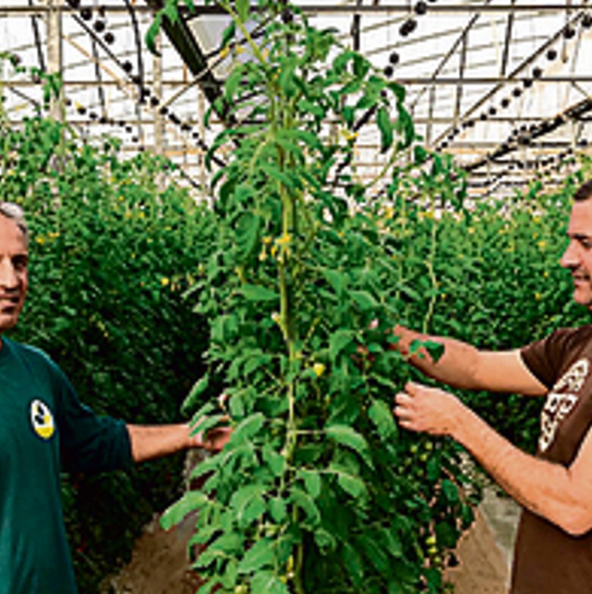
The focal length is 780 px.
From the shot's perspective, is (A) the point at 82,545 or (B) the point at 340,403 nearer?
(B) the point at 340,403

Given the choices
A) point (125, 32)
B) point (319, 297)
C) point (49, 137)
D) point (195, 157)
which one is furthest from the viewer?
point (195, 157)

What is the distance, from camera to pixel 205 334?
18.8ft

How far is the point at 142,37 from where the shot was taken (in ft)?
41.8

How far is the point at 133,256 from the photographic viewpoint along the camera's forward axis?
4.08 m

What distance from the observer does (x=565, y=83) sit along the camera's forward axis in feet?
52.8

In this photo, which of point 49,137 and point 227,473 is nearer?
point 227,473

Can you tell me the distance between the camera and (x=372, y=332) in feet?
5.64

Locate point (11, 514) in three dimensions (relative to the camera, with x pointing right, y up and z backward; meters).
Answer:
(-0.59, -0.45, -1.59)

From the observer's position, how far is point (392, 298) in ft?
6.88

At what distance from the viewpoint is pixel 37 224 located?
3.07 metres

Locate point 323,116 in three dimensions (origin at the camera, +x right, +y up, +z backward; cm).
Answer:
(5, 35, -154)

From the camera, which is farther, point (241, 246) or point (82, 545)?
point (82, 545)

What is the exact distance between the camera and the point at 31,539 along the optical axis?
1.62 m

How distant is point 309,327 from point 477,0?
11.9m

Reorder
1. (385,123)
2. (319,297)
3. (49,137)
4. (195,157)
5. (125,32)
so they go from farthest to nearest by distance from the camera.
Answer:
1. (195,157)
2. (125,32)
3. (49,137)
4. (319,297)
5. (385,123)

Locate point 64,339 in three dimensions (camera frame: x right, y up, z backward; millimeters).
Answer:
(-921, -171, -3074)

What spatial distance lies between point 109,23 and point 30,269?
10054mm

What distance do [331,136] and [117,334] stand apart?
2038mm

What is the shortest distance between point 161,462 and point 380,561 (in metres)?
3.29

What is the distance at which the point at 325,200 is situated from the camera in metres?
1.66

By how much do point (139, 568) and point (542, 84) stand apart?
15.1 metres

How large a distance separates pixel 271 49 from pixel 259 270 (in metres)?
0.45
